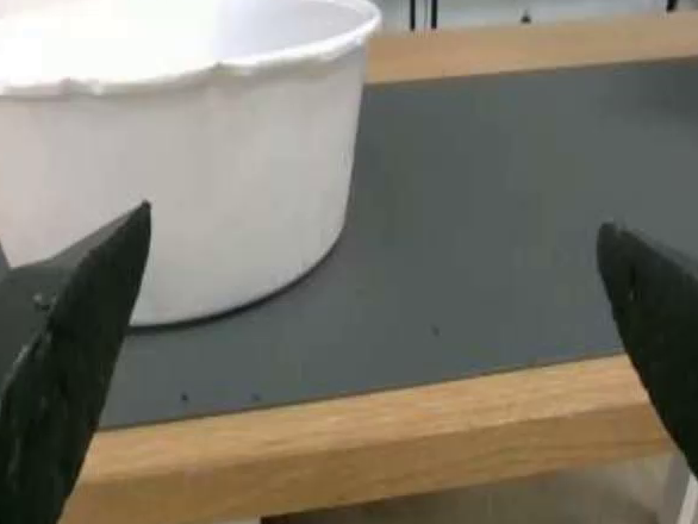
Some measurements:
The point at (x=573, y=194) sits 0.360m from the camera.
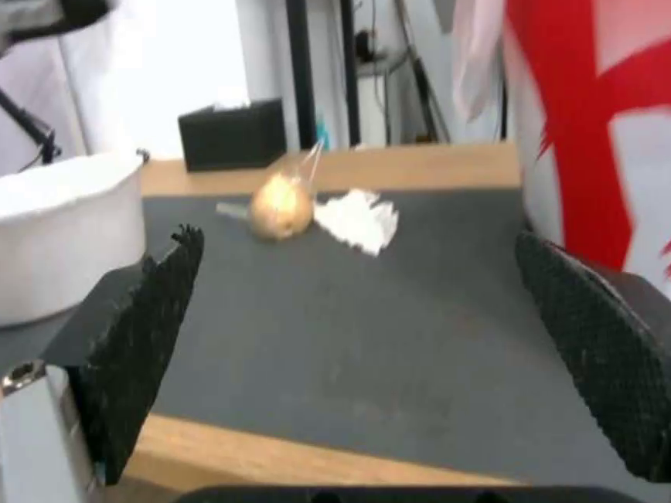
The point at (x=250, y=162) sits 0.792m from the camera.
